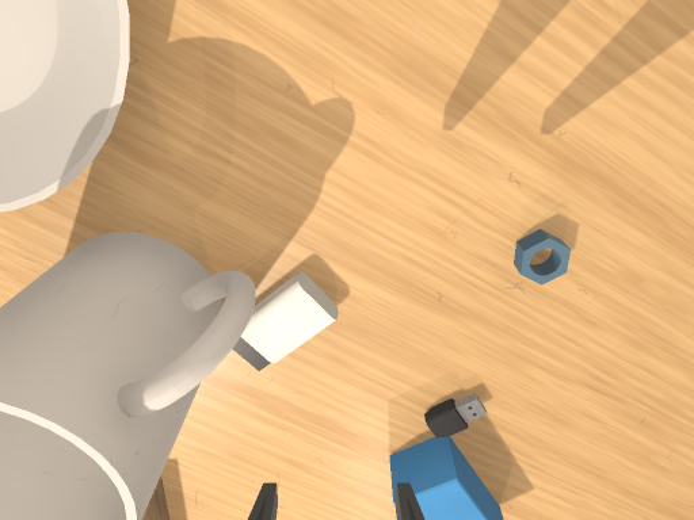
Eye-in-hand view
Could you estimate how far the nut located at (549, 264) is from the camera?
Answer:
About 20.2 cm.
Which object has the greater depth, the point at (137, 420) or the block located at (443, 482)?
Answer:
The block located at (443, 482).
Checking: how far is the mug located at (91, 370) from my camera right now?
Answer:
About 13.4 cm.
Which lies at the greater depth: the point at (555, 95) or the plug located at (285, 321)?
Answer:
The plug located at (285, 321).
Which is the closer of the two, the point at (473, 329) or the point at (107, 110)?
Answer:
The point at (107, 110).
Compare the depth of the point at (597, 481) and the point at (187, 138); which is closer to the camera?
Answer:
The point at (187, 138).
